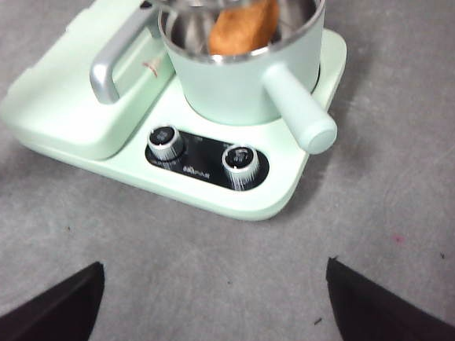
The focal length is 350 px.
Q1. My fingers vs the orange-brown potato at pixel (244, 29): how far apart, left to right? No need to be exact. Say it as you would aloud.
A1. right by three centimetres

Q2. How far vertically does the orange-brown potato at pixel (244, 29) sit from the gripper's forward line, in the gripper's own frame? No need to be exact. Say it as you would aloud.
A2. up by nine centimetres

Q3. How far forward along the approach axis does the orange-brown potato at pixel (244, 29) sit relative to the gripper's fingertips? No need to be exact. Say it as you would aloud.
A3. twenty-five centimetres

